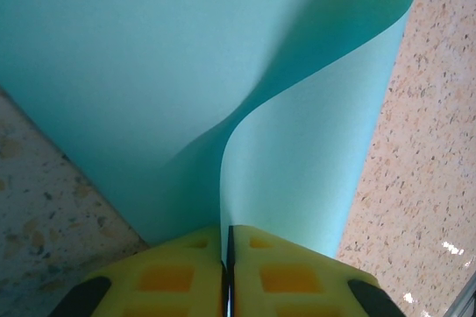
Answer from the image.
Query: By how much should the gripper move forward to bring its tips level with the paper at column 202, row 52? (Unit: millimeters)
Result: around 7 mm
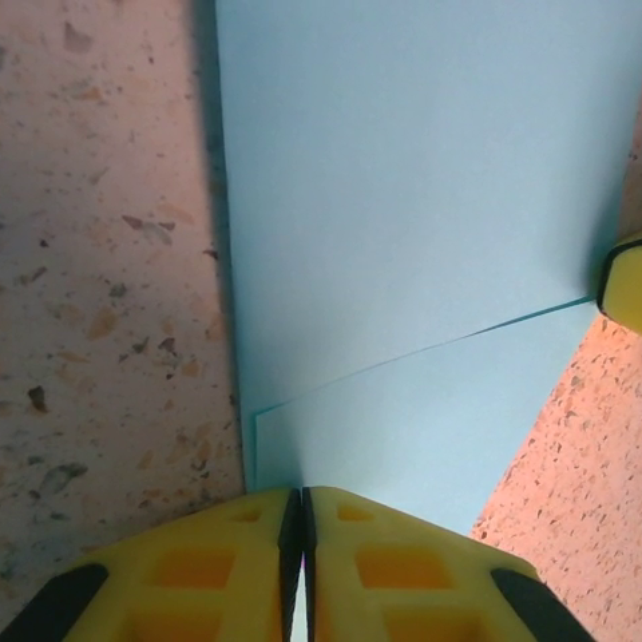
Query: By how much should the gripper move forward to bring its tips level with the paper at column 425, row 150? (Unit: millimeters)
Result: around 23 mm
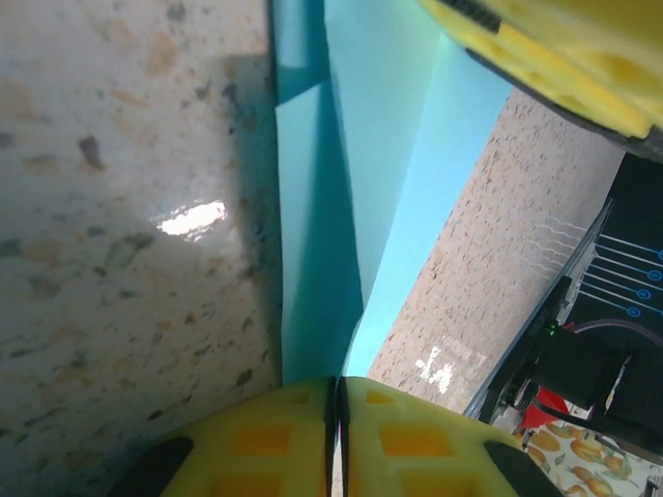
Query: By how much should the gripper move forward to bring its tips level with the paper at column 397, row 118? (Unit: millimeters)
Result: around 12 mm
